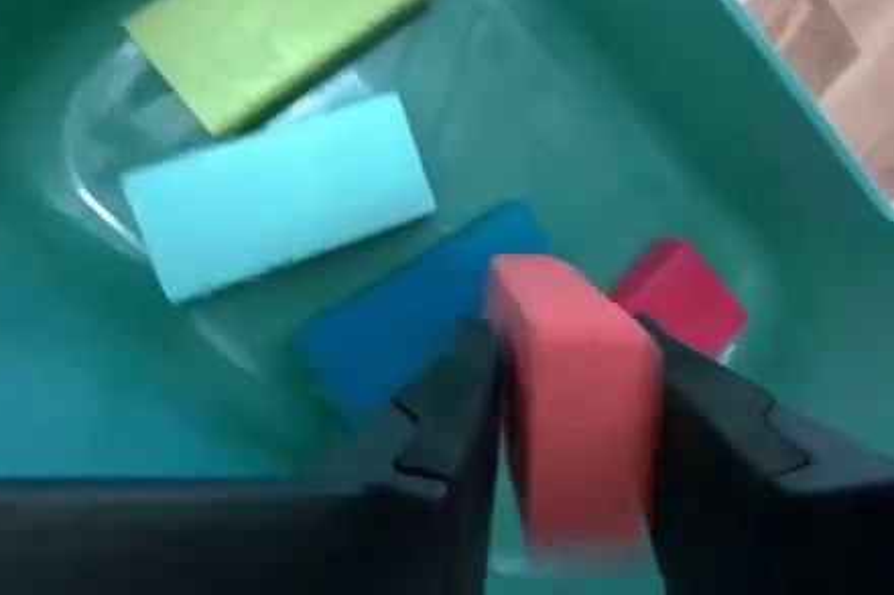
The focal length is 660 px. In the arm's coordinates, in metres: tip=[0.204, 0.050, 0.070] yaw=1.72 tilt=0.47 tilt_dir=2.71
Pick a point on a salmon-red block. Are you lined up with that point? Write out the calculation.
Salmon-red block: at (571, 397)
Going straight down, the gripper lands at: (468, 320)
Offset right in the picture ≈ -0.009 m (as if seen from straight overhead; perspective puts the point's pixel right of the landing spot)
Offset up in the picture ≈ -0.002 m
Picture right, in the arm's axes = (cos(yaw), sin(yaw)) = (cos(1.72), sin(1.72)) = (-0.149, 0.989)
Picture up, in the arm's axes = (-sin(yaw), cos(yaw)) = (-0.989, -0.149)
Move = offset right * picture right + offset up * picture up = -0.009 * (-0.149, 0.989) + (-0.002) * (-0.989, -0.149) = (0.003, -0.009) m
New position = tip + move = (0.204, 0.050) + (0.003, -0.009) = (0.207, 0.041) m
Length of the move = sqrt(0.003^2 + (-0.009)^2) = 0.009 m
Lined up (within 0.02 m)? 0.009 < 0.02, so yes
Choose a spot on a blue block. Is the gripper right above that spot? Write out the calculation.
Blue block: at (391, 321)
Going straight down, the gripper lands at: (468, 320)
Offset right in the picture ≈ -0.022 m
Offset up in the picture ≈ 0.001 m
Picture right, in the arm's axes = (cos(yaw), sin(yaw)) = (cos(1.72), sin(1.72)) = (-0.149, 0.989)
Picture up, in the arm's axes = (-sin(yaw), cos(yaw)) = (-0.989, -0.149)
Move = offset right * picture right + offset up * picture up = -0.022 * (-0.149, 0.989) + 0.001 * (-0.989, -0.149) = (0.002, -0.022) m
New position = tip + move = (0.204, 0.050) + (0.002, -0.022) = (0.206, 0.028) m
Length of the move = sqrt(0.002^2 + (-0.022)^2) = 0.022 m
Lined up (within 0.02 m)? 0.022 >= 0.02, so no
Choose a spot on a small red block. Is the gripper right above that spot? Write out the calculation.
Small red block: at (679, 295)
Going straight down, the gripper lands at: (468, 320)
Offset right in the picture ≈ 0.052 m
Offset up in the picture ≈ 0.006 m
Picture right, in the arm's axes = (cos(yaw), sin(yaw)) = (cos(1.72), sin(1.72)) = (-0.149, 0.989)
Picture up, in the arm's axes = (-sin(yaw), cos(yaw)) = (-0.989, -0.149)
Move = offset right * picture right + offset up * picture up = 0.052 * (-0.149, 0.989) + 0.006 * (-0.989, -0.149) = (-0.014, 0.051) m
New position = tip + move = (0.204, 0.050) + (-0.014, 0.051) = (0.190, 0.101) m
Length of the move = sqrt((-0.014)^2 + 0.051^2) = 0.053 m
Lined up (within 0.02 m)? 0.053 >= 0.02, so no
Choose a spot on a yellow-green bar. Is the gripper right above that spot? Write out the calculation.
Yellow-green bar: at (279, 3)
Going straight down, the gripper lands at: (468, 320)
Offset right in the picture ≈ -0.047 m
Offset up in the picture ≈ 0.070 m
Picture right, in the arm's axes = (cos(yaw), sin(yaw)) = (cos(1.72), sin(1.72)) = (-0.149, 0.989)
Picture up, in the arm's axes = (-sin(yaw), cos(yaw)) = (-0.989, -0.149)
Move = offset right * picture right + offset up * picture up = -0.047 * (-0.149, 0.989) + 0.070 * (-0.989, -0.149) = (-0.062, -0.057) m
New position = tip + move = (0.204, 0.050) + (-0.062, -0.057) = (0.142, -0.007) m
Length of the move = sqrt((-0.062)^2 + (-0.057)^2) = 0.084 m
Lined up (within 0.02 m)? 0.084 >= 0.02, so no
